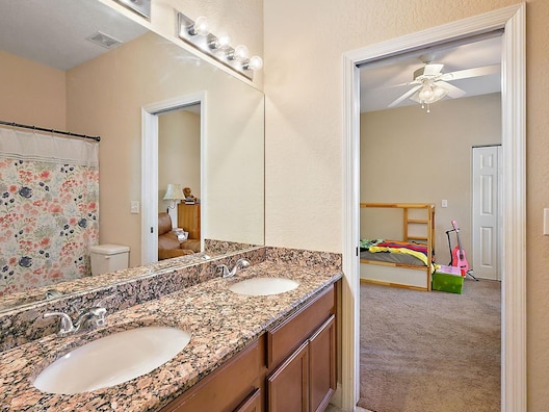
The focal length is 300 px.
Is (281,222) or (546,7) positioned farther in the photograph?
(281,222)

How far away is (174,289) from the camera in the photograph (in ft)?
4.40

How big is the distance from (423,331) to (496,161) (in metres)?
3.07

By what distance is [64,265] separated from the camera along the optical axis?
3.39 feet

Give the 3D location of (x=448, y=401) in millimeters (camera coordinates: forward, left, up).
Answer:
(1814, -1041, -1170)

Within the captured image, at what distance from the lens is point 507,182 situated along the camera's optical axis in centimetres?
137

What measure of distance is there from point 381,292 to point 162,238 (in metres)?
3.21

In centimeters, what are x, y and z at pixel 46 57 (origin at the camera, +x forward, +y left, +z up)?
(96, 76, 49)

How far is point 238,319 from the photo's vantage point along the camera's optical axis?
3.42 ft

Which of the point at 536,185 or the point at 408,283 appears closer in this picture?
the point at 536,185

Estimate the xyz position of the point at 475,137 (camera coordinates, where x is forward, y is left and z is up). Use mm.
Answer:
(4511, -2993, 1018)

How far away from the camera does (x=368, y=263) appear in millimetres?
4264

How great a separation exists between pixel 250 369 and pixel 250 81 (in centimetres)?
167

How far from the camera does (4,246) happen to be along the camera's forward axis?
0.88 meters

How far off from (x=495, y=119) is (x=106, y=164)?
5.15 m

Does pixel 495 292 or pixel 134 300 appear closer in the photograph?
pixel 134 300

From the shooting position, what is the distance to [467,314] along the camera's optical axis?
3.12 meters

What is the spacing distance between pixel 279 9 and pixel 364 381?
2.54 metres

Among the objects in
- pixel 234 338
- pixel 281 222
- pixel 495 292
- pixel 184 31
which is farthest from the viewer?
pixel 495 292

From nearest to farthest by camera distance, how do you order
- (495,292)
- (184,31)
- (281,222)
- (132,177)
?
(132,177), (184,31), (281,222), (495,292)

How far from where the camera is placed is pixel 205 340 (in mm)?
879

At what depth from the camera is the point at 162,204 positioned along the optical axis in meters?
1.40

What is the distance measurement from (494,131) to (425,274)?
2.37 meters
